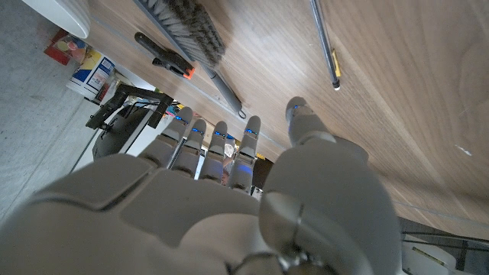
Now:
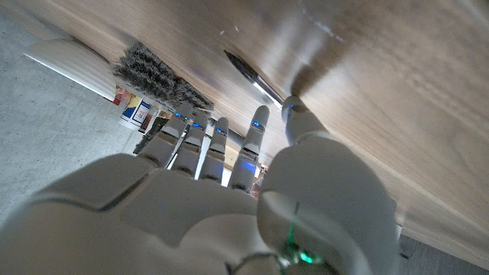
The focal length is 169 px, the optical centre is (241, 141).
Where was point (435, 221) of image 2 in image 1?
[392, 171]
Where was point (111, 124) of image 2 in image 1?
[51, 91]
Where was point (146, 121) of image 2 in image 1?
[102, 91]
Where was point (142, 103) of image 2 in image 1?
[100, 66]
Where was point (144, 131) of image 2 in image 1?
[99, 102]
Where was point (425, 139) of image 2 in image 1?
[441, 59]
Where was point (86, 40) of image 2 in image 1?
out of view
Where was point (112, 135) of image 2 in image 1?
[52, 105]
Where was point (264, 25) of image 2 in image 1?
out of view
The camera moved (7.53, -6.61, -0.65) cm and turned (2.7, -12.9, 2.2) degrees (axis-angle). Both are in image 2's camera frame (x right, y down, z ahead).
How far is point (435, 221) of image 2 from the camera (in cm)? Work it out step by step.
Same point in image 1: (392, 171)
Lens distortion: small, but non-square pixels can throw off triangulation
Estimated depth ≈ 28.9 cm
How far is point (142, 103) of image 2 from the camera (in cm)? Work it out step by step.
Same point in image 1: (100, 66)
Lens distortion: small, but non-square pixels can throw off triangulation
Estimated depth ≈ 95.6 cm
